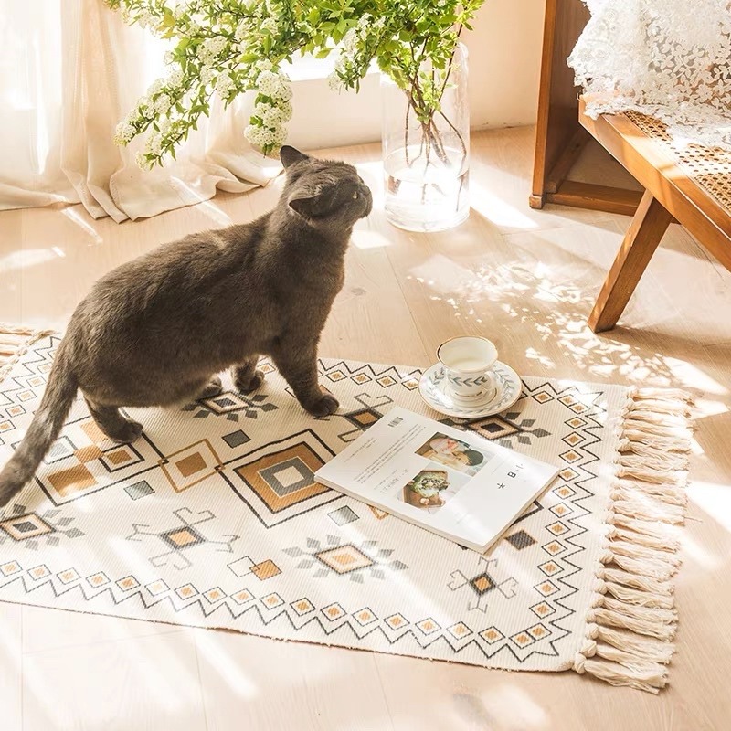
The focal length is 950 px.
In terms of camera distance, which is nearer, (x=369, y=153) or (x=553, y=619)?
(x=553, y=619)

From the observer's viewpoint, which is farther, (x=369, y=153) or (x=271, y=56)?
(x=369, y=153)

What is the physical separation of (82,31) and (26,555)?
133cm

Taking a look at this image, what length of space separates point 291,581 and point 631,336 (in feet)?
3.02

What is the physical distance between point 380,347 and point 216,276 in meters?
0.47

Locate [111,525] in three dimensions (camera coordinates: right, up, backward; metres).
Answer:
(-0.43, -0.27, -1.60)

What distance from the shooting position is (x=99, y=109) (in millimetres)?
2373

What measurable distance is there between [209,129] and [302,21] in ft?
2.72

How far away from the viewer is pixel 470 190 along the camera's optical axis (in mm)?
2482

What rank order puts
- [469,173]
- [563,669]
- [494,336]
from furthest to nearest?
[469,173] → [494,336] → [563,669]

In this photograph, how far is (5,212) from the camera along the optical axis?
246cm

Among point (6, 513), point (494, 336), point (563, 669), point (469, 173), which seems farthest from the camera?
point (469, 173)

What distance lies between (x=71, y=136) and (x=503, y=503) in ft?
4.97

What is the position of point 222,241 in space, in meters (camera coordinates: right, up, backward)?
(-0.25, 0.22, -1.69)

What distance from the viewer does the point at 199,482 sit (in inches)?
66.4

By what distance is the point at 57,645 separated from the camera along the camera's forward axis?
1.42 m

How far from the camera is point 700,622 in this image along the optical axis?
140cm

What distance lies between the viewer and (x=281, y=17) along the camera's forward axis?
5.72ft

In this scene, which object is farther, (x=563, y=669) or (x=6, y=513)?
(x=6, y=513)

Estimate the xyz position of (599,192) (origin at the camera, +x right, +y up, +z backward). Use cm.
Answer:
(59, 44, -240)

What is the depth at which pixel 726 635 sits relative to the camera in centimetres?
138

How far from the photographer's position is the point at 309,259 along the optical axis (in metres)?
1.68

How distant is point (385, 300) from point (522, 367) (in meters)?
0.38
